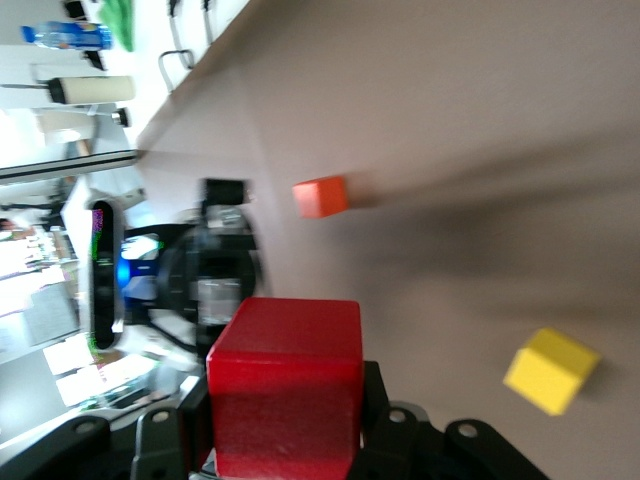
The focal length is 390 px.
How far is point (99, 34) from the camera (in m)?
1.11
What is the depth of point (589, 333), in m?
0.34
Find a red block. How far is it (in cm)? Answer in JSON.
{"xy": [285, 362], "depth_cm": 12.5}
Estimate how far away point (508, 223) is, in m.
0.37
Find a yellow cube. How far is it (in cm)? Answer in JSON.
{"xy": [550, 369], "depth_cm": 33.4}
